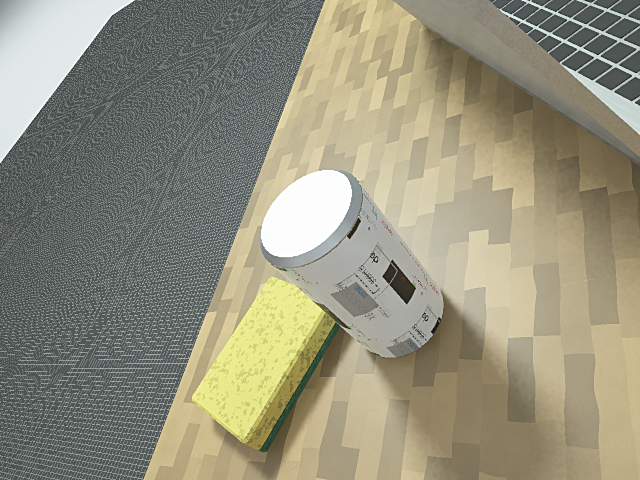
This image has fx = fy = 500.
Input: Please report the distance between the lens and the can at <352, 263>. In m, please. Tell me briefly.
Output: Its depth is about 0.260 m.
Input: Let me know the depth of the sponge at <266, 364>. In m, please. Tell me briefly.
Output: Its depth is about 0.358 m.
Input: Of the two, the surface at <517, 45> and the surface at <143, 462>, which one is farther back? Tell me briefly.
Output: Looks like the surface at <143, 462>.
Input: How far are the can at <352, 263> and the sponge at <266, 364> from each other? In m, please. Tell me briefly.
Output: 0.136 m
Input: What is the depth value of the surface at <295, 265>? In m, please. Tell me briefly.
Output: Close to 0.256 m.
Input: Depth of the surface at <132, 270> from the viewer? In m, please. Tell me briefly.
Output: About 2.056 m from the camera.
